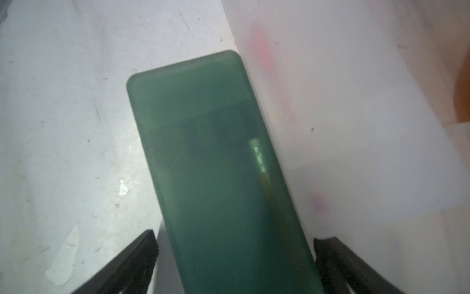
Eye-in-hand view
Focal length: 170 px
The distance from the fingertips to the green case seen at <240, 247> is 11 millimeters.
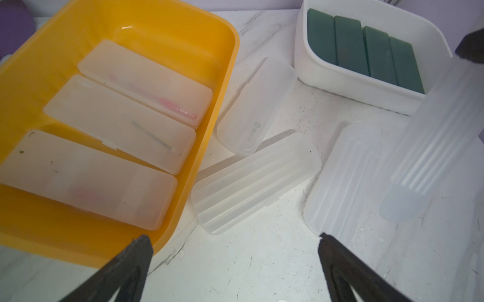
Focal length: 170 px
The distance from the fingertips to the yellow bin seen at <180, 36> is 359 millimeters.
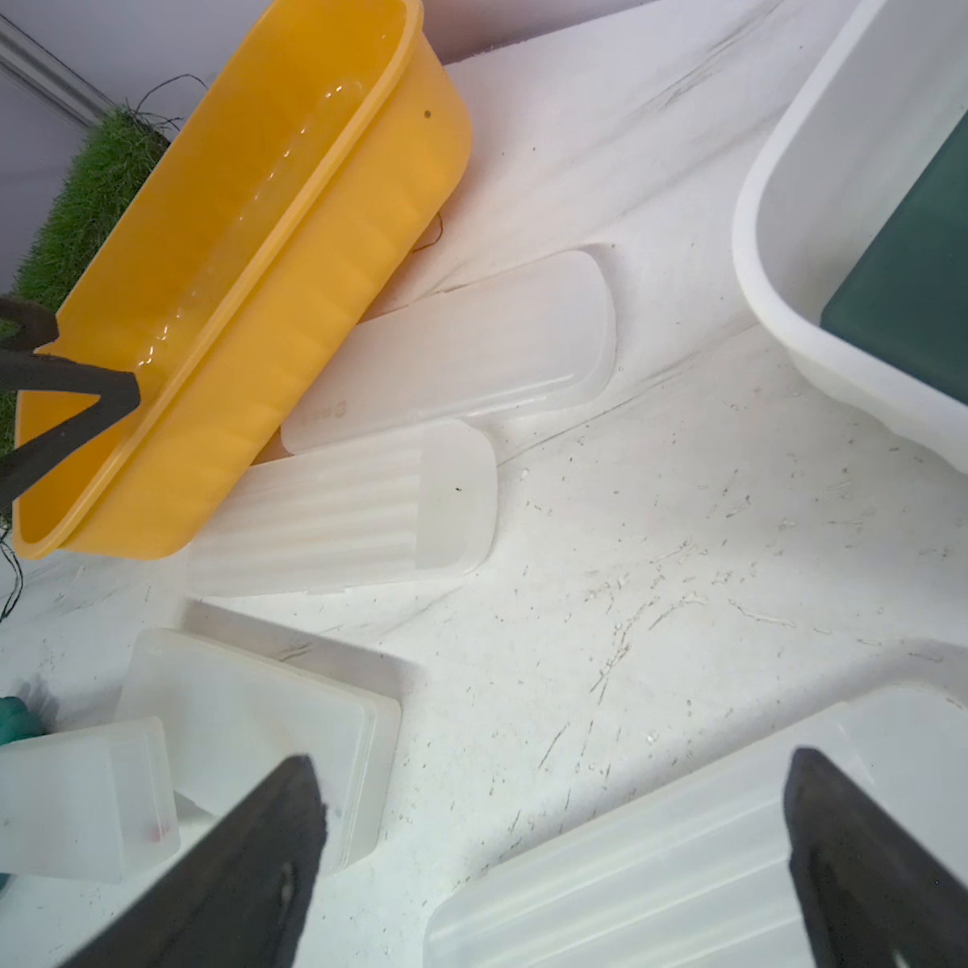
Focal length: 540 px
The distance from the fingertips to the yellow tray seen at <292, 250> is 277 millimeters.
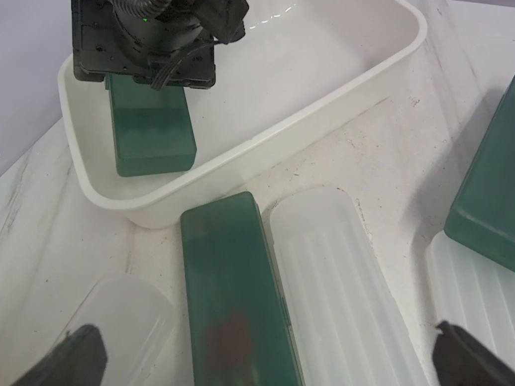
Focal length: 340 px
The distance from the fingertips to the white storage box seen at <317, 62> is 371 millimeters.
